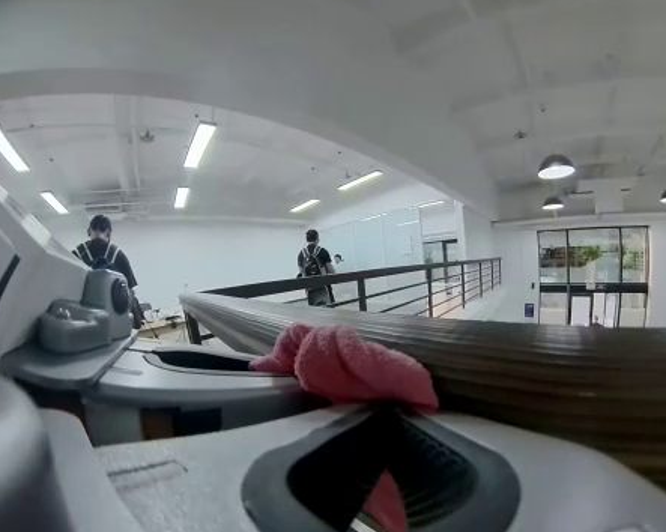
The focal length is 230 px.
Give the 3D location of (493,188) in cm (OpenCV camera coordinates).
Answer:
(420.1, -222.7, 503.6)

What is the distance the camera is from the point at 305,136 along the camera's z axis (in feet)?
13.684

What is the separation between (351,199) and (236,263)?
3709 millimetres

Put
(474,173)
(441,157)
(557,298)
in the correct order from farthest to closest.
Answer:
(557,298) > (474,173) > (441,157)

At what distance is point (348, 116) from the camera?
1.681 m

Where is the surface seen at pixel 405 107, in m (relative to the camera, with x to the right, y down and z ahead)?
(0.715, -1.801, 2.216)

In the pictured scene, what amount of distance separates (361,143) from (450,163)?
6.223 ft

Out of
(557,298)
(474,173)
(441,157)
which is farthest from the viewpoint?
(557,298)

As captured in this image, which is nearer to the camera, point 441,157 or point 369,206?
point 441,157

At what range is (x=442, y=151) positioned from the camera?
2.831 m

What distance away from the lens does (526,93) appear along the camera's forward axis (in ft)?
7.244

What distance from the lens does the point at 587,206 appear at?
3.714 metres

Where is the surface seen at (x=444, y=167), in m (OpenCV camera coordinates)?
(1.497, -1.432, 2.840)

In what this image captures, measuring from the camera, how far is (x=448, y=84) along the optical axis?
2.553 metres

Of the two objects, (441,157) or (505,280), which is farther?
(505,280)

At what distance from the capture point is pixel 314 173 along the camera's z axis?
5850mm

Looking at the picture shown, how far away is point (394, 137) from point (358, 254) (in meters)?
4.203

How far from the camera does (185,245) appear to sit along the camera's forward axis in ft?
18.835

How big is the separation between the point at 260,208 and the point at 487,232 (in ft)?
21.635

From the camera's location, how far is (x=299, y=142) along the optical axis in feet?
14.343

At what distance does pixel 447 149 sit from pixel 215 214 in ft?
18.923

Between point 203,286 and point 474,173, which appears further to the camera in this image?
point 203,286

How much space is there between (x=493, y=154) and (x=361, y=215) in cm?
366.8
